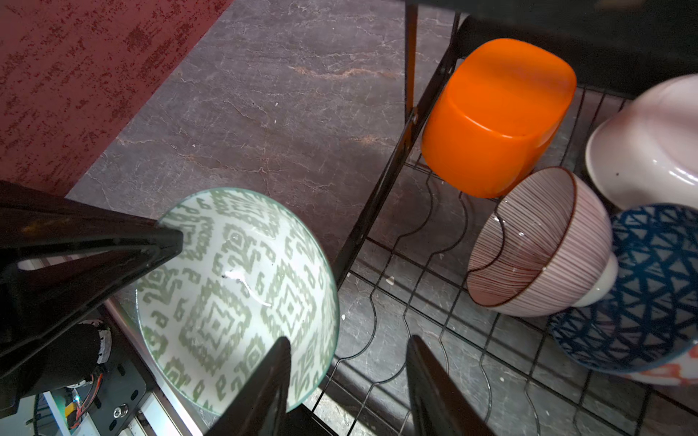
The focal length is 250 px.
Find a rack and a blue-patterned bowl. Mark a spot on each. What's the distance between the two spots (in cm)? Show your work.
Rack: pixel (401, 262), depth: about 26.8 cm
Blue-patterned bowl: pixel (626, 335), depth: about 18.7 cm
Difference in the image plane: about 15.8 cm
Depth difference = 26.8 - 18.7 = 8.1 cm
Distance = sqrt(difference in the image plane^2 + depth difference^2) = sqrt(15.8^2 + 8.1^2) = 17.8 cm
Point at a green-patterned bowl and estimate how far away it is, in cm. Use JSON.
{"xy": [245, 289], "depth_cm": 17.5}
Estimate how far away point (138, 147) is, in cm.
40.6
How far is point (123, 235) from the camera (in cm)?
11.5
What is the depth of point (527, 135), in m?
0.179
